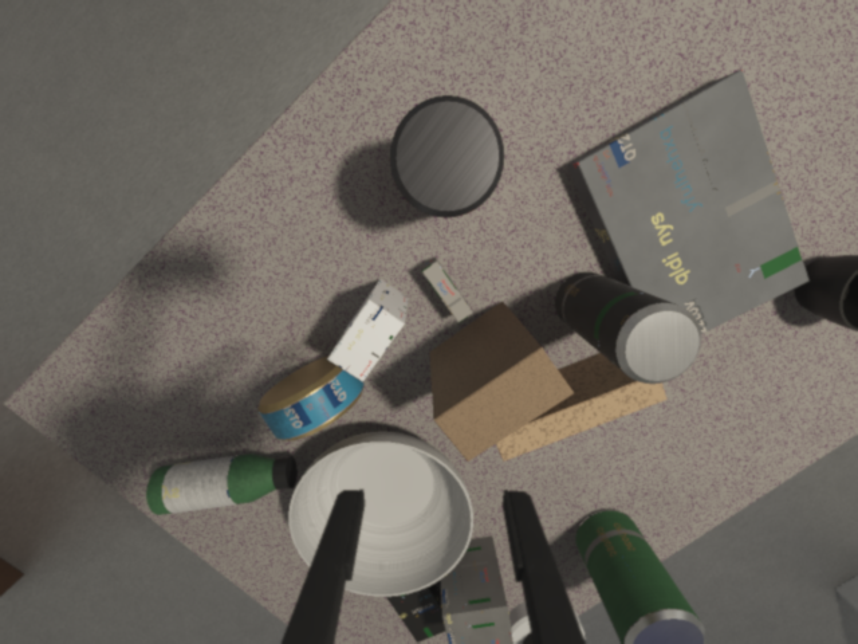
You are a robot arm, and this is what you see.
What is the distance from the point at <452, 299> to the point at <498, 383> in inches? 4.3 inches
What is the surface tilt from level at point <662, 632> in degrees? 0°
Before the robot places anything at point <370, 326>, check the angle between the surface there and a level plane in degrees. 0°
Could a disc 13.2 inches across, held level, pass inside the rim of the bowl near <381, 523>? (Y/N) N
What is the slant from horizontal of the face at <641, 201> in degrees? 0°
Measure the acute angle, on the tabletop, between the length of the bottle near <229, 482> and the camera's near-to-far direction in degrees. 85°
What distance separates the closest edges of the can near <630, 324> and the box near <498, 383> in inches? 1.3 inches
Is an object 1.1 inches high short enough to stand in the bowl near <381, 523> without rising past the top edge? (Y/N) Y
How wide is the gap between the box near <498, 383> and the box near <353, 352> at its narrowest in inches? 1.8 inches
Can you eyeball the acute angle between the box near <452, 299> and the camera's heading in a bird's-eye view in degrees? 32°
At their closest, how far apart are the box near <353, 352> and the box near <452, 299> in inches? 1.0 inches
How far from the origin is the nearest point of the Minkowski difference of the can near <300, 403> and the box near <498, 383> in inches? 2.3 inches
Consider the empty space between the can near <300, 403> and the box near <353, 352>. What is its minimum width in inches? 0.4 inches
